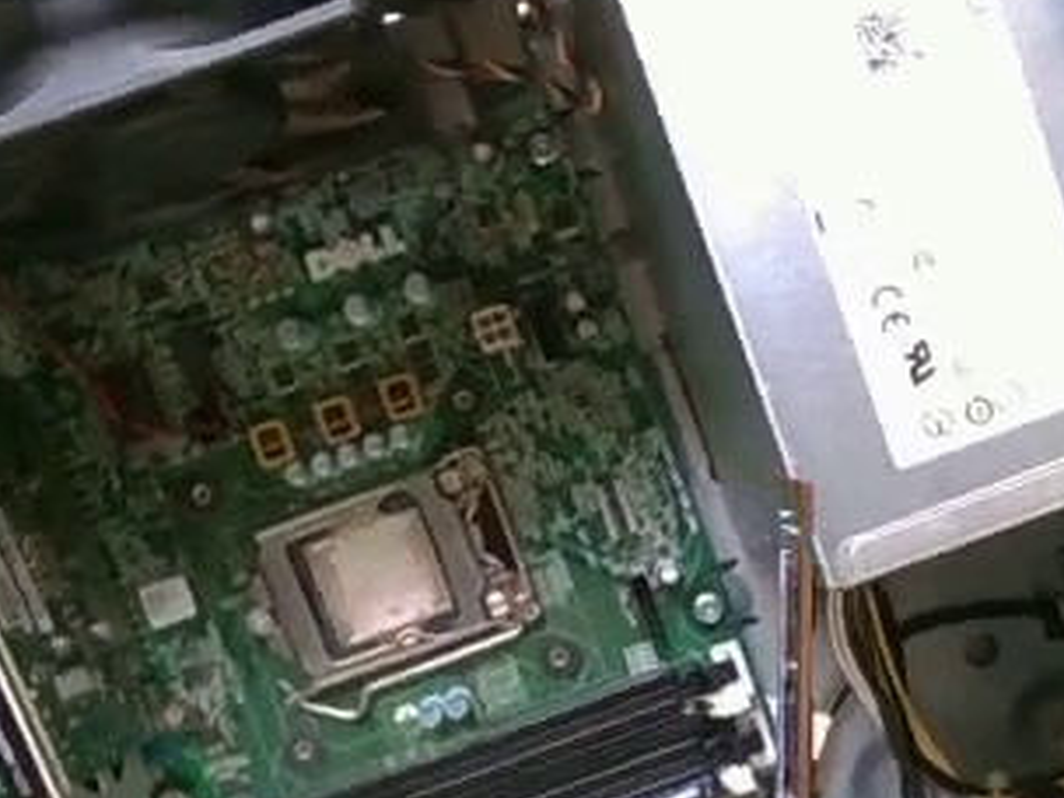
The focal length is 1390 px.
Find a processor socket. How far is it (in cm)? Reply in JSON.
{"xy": [400, 575], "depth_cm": 37.6}
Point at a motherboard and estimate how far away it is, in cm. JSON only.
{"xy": [239, 572], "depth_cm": 37.8}
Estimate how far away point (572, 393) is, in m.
0.378
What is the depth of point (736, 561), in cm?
39.2
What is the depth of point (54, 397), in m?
0.370
